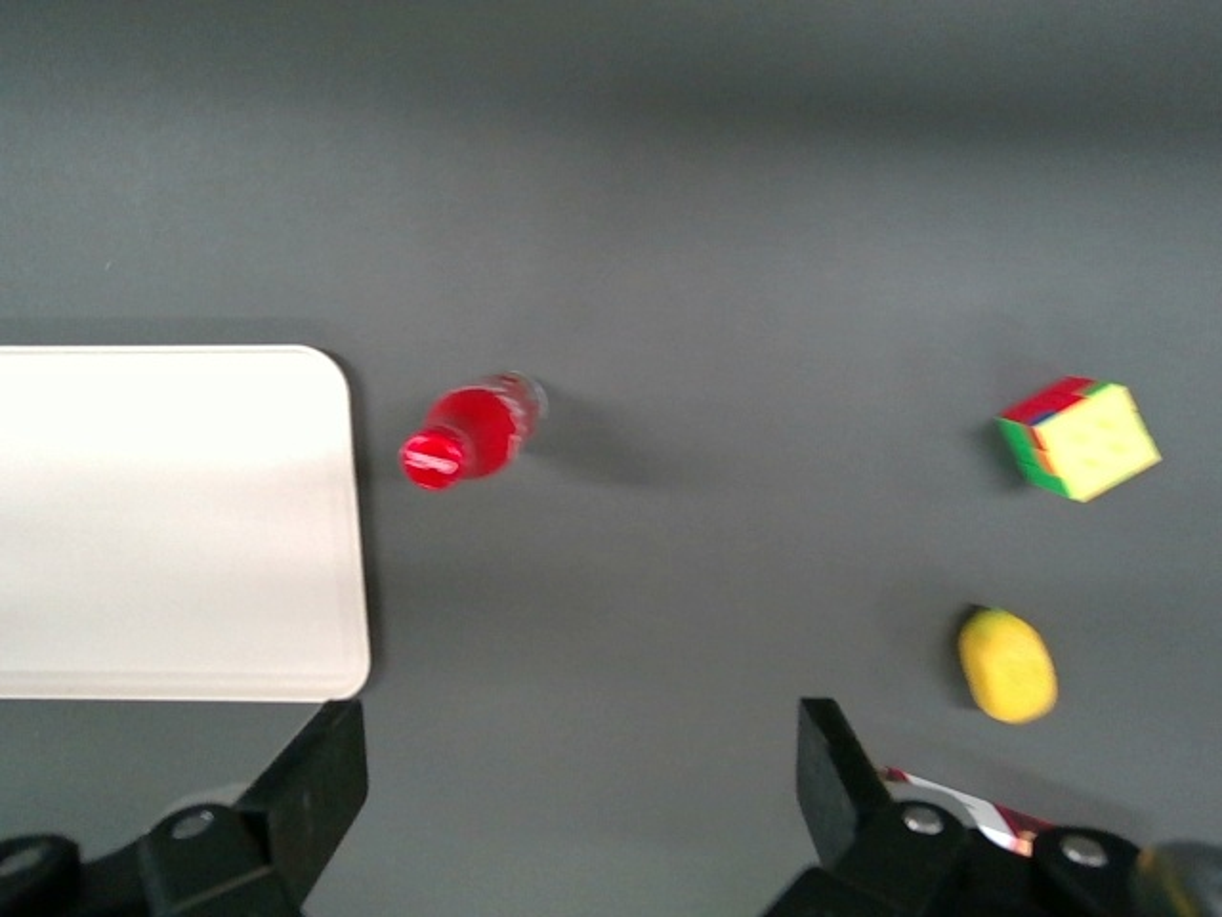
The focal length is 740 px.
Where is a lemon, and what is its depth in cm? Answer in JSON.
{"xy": [1007, 663], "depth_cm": 48.7}
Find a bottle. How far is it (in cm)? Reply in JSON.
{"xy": [468, 430], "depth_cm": 34.8}
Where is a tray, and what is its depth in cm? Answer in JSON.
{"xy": [174, 522], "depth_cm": 52.8}
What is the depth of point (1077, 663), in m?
0.533
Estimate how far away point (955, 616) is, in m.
0.527
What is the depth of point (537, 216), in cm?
48.6
